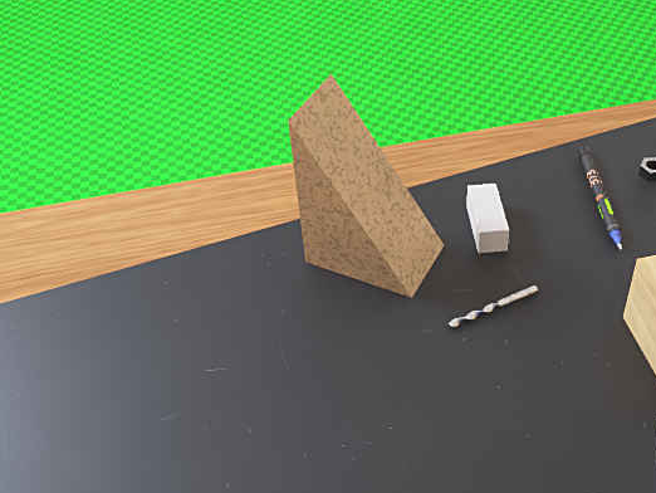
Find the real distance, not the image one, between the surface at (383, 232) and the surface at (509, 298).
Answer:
85 mm
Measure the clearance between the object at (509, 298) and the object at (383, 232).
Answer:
31 mm
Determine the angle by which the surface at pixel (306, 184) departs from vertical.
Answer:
0°
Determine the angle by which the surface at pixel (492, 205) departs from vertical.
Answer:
90°
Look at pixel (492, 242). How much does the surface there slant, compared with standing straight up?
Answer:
0°
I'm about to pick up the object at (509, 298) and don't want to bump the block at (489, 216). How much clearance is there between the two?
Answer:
35 mm
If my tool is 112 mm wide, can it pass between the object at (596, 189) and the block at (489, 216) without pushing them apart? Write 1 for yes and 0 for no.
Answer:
0
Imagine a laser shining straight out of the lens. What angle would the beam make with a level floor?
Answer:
44°
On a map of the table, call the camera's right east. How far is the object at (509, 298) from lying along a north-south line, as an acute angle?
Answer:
70°
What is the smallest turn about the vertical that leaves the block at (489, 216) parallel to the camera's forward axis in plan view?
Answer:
1°
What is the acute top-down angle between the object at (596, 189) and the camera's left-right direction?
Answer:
88°
